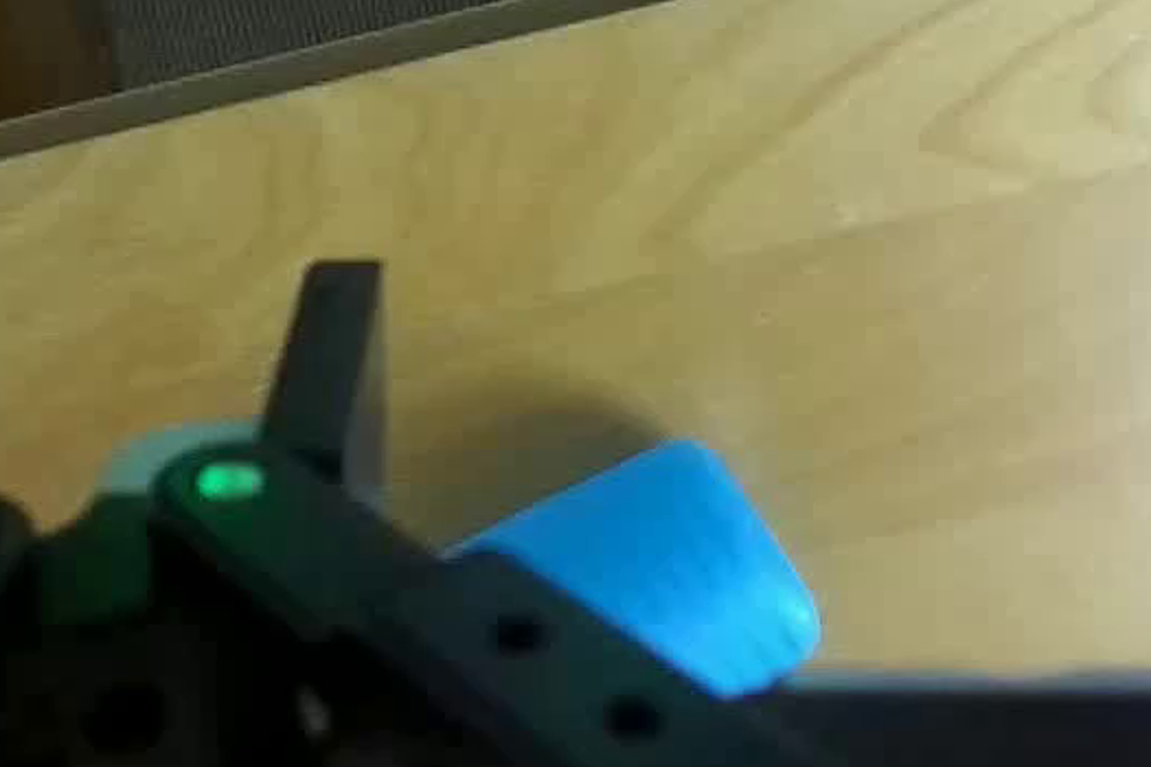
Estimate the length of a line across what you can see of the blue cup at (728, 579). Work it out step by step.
True size ≈ 6.5 cm
Edges: (562, 489), (820, 629)
Apparent size = sqrt((820 - 562)^2 + (629 - 489)^2) = 294 px
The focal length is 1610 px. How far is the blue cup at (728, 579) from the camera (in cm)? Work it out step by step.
Distance from the camera = focal length * true size / apparent size = 1610 * 6.5 / 294 = 35.6 cm
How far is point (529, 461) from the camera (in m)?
0.41
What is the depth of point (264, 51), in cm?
119.1
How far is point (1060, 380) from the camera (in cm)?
40.1
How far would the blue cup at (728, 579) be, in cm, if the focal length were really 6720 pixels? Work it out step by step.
Distance from the camera = focal length * true size / apparent size = 6720 * 6.5 / 294 = 148.6 cm
